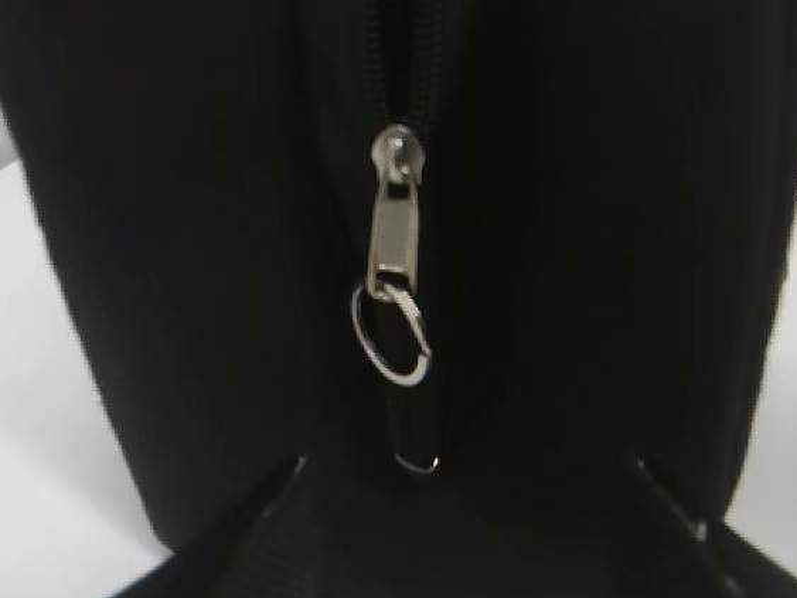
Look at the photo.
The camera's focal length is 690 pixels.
Q: Moving forward 0.04 meters along where it's aimed, does the hand stay short of the black bag at (595,255)? Return a boolean.
A: False
Q: Figure out whether the black bag at (595,255) lies left or right of the hand.
A: Right
Q: Do the fingers need to come up or go down in the wrist cam's view to aim at the black bag at (595,255)?
A: Up
